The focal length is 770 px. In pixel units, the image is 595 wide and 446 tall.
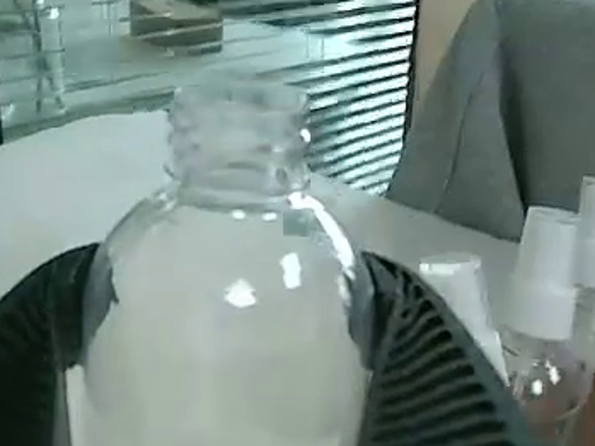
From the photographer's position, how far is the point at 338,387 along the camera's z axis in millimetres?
119

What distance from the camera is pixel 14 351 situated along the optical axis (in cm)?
10.3

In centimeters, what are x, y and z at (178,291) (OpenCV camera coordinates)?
(-1.7, 1.0, 11.1)

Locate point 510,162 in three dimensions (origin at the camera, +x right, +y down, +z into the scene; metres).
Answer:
(0.161, -0.046, 0.592)

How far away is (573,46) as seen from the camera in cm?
52.0

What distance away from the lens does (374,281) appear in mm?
126

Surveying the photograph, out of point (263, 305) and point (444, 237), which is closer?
point (263, 305)

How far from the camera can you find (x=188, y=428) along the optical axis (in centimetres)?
11.5

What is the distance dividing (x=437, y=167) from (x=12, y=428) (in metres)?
0.576

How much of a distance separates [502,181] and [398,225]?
0.089 meters

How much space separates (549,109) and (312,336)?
0.480 metres

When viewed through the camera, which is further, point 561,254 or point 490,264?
point 490,264

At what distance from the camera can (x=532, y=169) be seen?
58.6cm

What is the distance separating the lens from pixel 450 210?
647mm

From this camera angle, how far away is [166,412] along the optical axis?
0.114m

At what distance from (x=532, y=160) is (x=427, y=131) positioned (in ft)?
0.304

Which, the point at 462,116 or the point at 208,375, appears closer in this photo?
the point at 208,375

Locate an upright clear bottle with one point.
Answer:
(229, 327)
